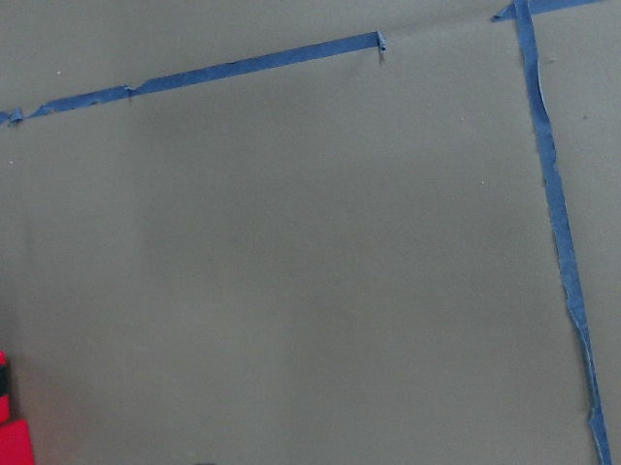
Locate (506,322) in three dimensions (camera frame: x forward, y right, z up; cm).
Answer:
(27.6, 12.0, -5.6)

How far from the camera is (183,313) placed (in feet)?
1.014

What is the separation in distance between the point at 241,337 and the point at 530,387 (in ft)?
0.603

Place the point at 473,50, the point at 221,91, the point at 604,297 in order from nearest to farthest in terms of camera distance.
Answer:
the point at 604,297 < the point at 473,50 < the point at 221,91

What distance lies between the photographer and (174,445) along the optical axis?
30.4 cm

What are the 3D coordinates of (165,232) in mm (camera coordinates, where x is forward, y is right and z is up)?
(315, -103, -1)

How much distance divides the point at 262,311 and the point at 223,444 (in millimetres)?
92

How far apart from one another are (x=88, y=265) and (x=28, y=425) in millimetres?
123

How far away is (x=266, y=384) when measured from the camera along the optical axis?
29.7 cm

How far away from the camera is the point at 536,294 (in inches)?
10.81

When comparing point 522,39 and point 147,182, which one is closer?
point 522,39

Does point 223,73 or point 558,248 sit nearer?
point 558,248

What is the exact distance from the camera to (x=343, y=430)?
287 millimetres

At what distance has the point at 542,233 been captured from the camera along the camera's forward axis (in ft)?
0.907

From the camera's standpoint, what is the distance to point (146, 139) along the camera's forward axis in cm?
32.2

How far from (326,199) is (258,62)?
0.108 metres

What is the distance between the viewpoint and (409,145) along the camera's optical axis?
29.2cm

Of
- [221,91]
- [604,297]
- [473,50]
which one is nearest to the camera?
[604,297]

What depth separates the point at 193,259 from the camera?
1.018 ft

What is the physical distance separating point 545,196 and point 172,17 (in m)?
0.284

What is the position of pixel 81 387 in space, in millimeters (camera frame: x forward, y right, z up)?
(317, -162, -111)

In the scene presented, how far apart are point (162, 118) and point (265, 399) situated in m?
0.208

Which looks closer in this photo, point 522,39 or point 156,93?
point 522,39
